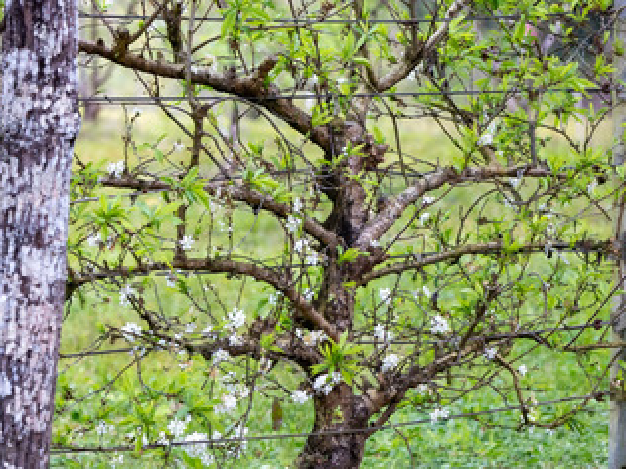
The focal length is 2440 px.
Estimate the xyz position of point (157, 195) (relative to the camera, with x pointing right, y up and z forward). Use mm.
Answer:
(-466, 117, 7329)

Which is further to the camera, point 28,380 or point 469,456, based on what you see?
point 469,456

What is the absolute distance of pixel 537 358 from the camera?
52.5 feet

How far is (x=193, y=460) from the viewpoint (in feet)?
23.3

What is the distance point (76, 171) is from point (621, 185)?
2.36m

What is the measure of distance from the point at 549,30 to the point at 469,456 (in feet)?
17.3

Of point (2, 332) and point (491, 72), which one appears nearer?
point (2, 332)

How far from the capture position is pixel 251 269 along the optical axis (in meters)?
8.10

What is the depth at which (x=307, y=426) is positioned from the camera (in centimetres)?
1466

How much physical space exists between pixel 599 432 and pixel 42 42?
835 cm

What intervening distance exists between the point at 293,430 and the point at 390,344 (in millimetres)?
5887

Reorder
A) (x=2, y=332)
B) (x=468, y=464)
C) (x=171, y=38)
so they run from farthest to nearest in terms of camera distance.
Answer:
(x=468, y=464)
(x=171, y=38)
(x=2, y=332)

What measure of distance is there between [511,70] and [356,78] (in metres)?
0.52

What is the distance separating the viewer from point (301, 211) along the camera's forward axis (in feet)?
26.3

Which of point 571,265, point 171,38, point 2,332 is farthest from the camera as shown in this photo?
point 571,265

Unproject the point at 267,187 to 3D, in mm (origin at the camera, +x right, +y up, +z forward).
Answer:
(-139, 142, 7434)

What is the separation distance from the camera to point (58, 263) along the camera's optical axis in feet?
21.3

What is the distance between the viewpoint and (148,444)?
728 cm

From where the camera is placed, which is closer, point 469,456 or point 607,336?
point 607,336

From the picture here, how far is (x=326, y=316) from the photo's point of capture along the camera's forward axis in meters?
8.59

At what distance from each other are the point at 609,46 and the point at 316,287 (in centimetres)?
147

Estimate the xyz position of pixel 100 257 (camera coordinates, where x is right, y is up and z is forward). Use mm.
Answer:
(-694, -75, 7946)

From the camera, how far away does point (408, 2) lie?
8280 millimetres
